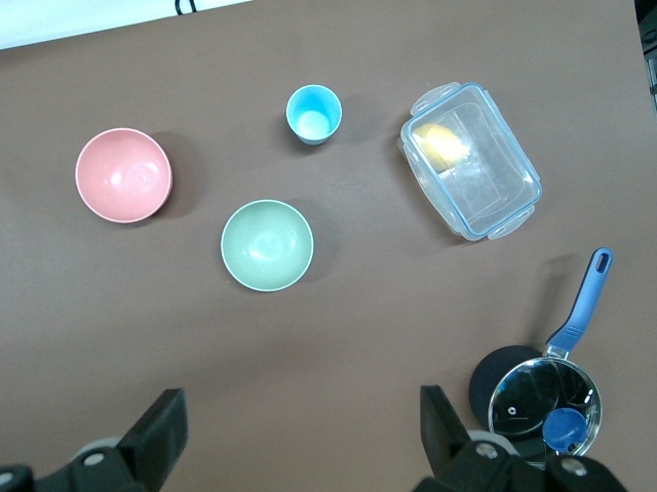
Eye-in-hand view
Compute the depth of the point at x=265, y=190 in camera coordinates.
Its depth is about 63 cm.

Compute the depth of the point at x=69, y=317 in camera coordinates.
Its depth is about 62 cm.

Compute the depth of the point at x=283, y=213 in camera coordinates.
Its depth is about 61 cm.

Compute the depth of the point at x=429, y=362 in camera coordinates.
Its depth is about 66 cm.

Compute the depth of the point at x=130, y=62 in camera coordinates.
Its depth is about 61 cm.

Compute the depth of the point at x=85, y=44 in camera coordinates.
Its depth is about 61 cm.

